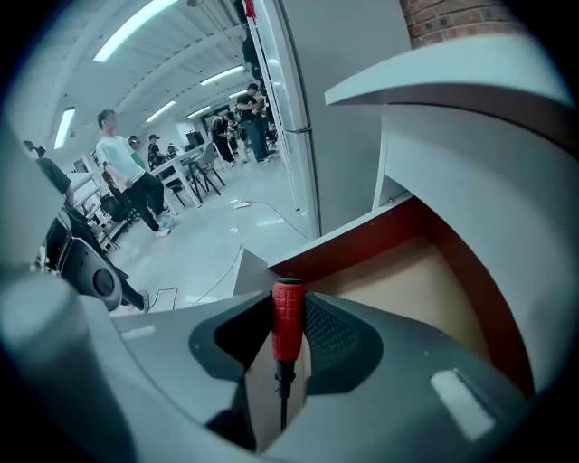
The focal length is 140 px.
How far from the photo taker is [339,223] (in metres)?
0.678

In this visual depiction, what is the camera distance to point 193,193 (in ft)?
5.733

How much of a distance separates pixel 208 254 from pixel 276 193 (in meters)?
0.985

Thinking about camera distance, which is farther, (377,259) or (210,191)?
(210,191)

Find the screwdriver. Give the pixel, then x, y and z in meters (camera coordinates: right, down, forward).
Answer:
[288, 319], at (-0.001, 0.070, 0.090)

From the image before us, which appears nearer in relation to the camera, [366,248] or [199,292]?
[366,248]

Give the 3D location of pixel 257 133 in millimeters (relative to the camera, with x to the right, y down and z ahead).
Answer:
(-680, -1935, 2491)

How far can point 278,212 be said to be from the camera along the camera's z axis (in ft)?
4.197

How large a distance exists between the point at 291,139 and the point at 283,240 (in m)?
0.681

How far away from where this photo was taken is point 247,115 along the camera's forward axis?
2.232 m

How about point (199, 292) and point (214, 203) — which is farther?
point (214, 203)

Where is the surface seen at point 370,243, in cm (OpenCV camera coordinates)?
(12.7, 2.9, 19.5)

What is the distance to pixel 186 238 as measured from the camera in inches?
51.36

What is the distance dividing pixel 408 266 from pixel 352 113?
489mm

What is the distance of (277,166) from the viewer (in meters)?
2.337

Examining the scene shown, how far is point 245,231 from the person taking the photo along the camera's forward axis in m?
1.160

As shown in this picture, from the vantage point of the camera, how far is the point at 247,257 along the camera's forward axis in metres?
0.211

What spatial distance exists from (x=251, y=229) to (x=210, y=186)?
1.850 metres

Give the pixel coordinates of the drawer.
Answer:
(423, 270)
